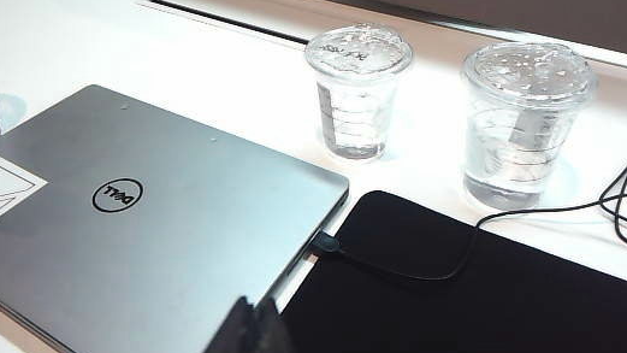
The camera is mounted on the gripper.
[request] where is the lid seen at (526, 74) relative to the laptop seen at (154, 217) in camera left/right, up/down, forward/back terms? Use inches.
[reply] 11.3 right, then 4.4 up, then 0.7 back
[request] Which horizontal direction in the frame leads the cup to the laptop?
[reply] left
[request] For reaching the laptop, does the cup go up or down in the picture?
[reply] down
